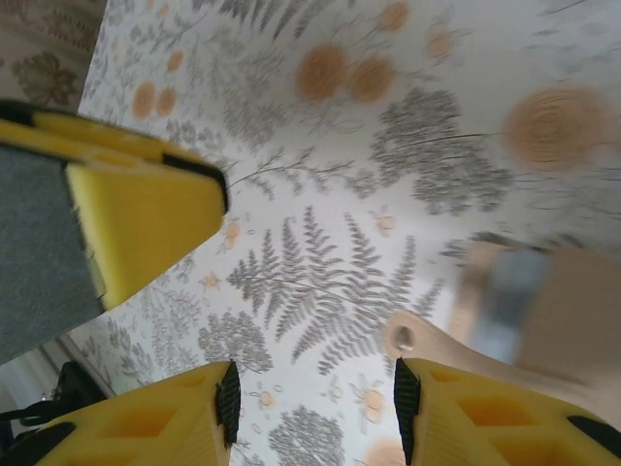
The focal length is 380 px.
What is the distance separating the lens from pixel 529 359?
171mm

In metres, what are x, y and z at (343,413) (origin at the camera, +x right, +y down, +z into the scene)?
(0.018, 0.106, 0.222)

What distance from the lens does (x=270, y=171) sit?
0.27 metres

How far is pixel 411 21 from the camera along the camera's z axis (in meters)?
0.22

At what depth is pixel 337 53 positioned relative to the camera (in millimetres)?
250

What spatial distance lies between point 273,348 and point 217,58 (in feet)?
0.79

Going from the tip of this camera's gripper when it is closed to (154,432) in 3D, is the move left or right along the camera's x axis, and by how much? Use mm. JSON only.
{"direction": "left", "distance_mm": 31}

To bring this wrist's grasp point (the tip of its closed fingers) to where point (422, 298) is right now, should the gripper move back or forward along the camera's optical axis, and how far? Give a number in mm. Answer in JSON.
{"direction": "forward", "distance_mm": 109}

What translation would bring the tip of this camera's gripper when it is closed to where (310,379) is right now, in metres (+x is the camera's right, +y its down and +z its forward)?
(-0.003, 0.056, 0.144)

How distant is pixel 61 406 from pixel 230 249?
0.899 feet

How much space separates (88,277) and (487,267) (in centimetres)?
17.0

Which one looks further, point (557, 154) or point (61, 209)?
point (557, 154)

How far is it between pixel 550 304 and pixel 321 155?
0.15 metres

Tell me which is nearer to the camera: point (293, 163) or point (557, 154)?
point (557, 154)

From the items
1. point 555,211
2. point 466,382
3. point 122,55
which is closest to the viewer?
point 466,382

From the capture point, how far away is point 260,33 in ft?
0.96

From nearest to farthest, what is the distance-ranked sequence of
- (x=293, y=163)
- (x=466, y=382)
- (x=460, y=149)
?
1. (x=466, y=382)
2. (x=460, y=149)
3. (x=293, y=163)

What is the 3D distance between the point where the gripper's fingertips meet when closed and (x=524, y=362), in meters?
0.13

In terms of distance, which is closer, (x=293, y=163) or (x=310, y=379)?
(x=310, y=379)

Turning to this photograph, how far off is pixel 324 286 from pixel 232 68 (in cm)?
19.6

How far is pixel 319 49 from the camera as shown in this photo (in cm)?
25.9

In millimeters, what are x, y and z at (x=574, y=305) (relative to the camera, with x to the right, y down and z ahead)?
(114, 32, 164)

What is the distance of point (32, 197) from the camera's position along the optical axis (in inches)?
3.03

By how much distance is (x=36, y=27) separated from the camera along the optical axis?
0.46m

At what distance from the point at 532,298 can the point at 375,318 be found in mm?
81

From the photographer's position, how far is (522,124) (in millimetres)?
183

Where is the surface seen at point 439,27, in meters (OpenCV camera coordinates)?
(0.071, -0.116, 0.212)
